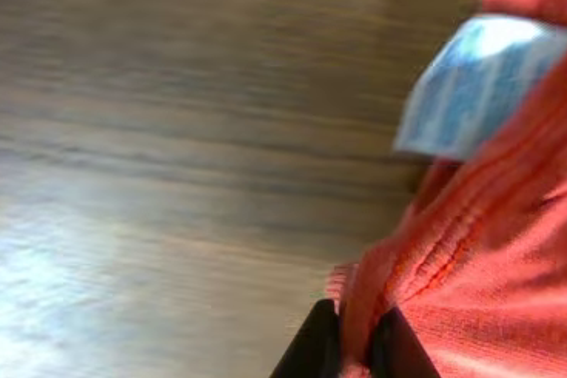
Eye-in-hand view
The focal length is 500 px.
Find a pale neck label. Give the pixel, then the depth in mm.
(484, 85), 117 mm
